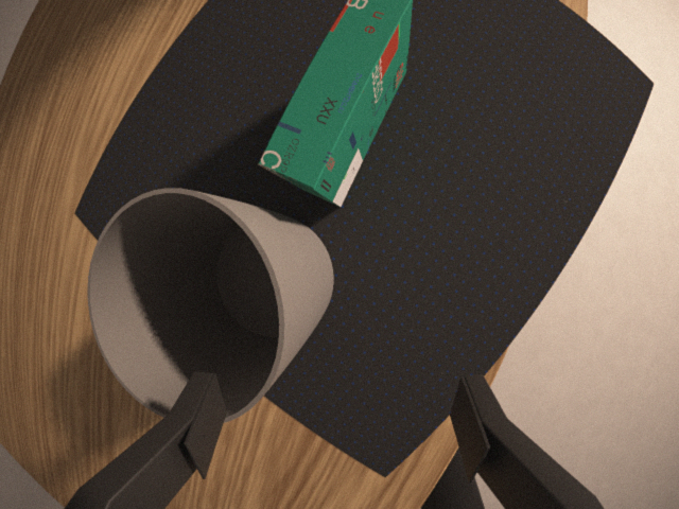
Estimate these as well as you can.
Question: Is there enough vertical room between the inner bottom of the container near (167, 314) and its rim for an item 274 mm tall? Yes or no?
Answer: no

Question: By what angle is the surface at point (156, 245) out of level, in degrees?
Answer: 89 deg

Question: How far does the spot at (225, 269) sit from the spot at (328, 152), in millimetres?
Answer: 165 mm

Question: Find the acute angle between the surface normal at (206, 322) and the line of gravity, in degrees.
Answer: 88 deg

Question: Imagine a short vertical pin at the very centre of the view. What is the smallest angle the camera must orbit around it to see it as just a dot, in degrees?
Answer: 8 deg

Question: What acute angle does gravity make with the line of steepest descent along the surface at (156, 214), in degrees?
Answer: 0 deg

